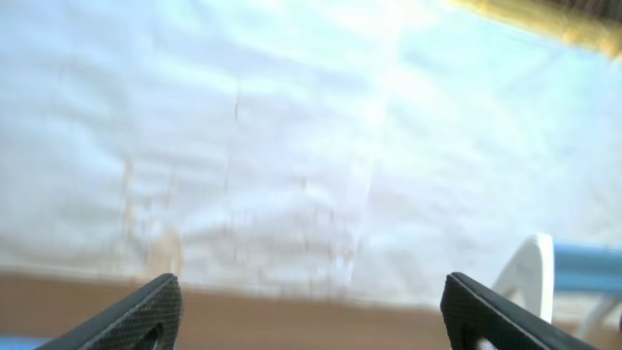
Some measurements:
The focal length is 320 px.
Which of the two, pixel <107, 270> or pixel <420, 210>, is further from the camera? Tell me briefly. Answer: Looks like pixel <420, 210>.
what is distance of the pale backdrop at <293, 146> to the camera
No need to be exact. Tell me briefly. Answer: Estimated at 63 cm.
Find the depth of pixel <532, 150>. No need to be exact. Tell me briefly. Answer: I'd say 73 cm.
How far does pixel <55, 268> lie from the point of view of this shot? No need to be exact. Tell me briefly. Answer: Approximately 58 cm.
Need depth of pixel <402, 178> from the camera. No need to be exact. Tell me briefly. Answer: 68 cm from the camera.
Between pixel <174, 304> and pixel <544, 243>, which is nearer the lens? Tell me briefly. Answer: Going with pixel <174, 304>.
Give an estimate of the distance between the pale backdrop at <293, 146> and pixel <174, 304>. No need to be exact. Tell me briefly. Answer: Roughly 54 cm.
